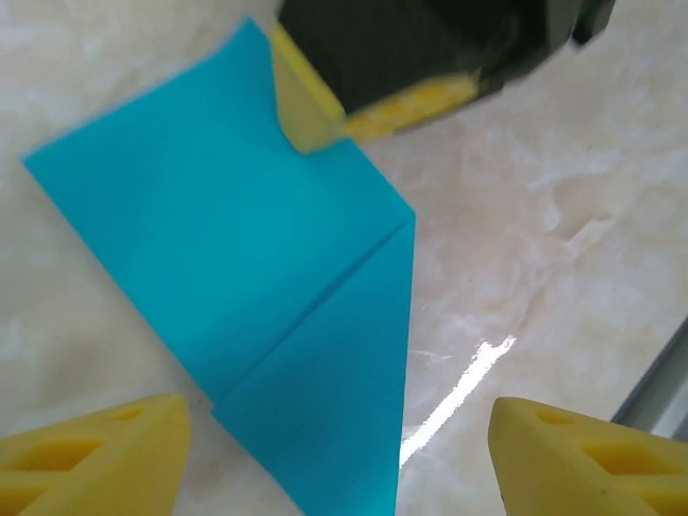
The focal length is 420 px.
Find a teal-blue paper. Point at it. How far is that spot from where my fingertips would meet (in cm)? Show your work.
Where the fingertips would meet: pixel (340, 416), depth: about 9.4 cm
Teal-blue paper: pixel (263, 257), depth: about 15.2 cm
Ahead = object depth - fingertip depth = 15.2 - 9.4 = 5.8 cm
Right of the fingertips: about -2.7 cm
Down from the fingertips: about -3.6 cm
Straight-line distance = sqrt(ahead^2 + right^2 + down^2) = sqrt(5.8^2 + (-2.7)^2 + (-3.6)^2) = 7.3 cm
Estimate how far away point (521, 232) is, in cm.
19.0
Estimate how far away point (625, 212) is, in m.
0.202
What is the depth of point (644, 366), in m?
0.190
